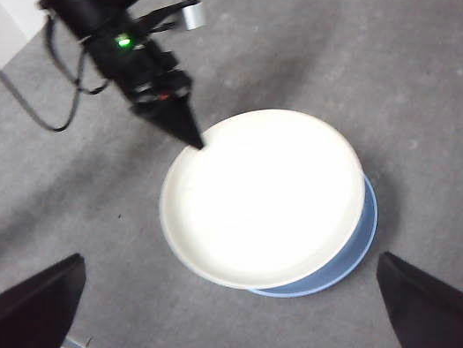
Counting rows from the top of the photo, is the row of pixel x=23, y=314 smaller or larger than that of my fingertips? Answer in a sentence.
The row number is larger for pixel x=23, y=314.
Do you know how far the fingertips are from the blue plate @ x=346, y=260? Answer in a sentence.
The gap is 31.2 cm.
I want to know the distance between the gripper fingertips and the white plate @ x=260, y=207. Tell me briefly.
26.6 cm away.
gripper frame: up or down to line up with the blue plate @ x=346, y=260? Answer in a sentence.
For pointing at the blue plate @ x=346, y=260, the required vertical shift in gripper coordinates is down.
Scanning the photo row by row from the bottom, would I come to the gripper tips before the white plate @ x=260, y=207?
Yes.
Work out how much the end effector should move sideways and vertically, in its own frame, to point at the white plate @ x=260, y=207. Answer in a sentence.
Move the gripper 2.8 cm to the right and 10.2 cm down.
